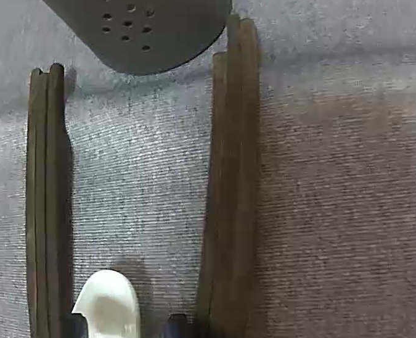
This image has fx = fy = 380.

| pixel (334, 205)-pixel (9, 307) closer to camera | Pixel (334, 205) |
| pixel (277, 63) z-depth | 6.0 in |
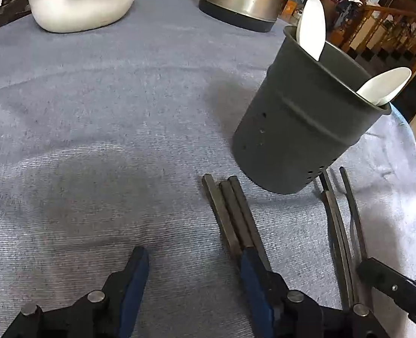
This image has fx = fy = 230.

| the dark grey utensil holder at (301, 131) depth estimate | 4.9 in |
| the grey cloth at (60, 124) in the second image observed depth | 6.0 in |
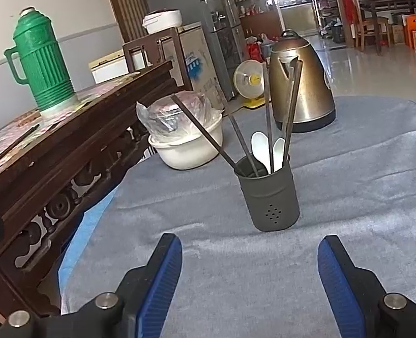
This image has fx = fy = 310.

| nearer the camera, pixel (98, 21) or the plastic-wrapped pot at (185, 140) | The plastic-wrapped pot at (185, 140) |
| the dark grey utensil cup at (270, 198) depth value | 16.8 in |
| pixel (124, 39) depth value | 102.5 in |
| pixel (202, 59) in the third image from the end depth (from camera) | 6.5 in |
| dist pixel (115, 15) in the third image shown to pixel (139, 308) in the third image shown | 114.9 in |
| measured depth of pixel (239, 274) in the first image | 4.9 in |
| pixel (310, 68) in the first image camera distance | 5.8 in |
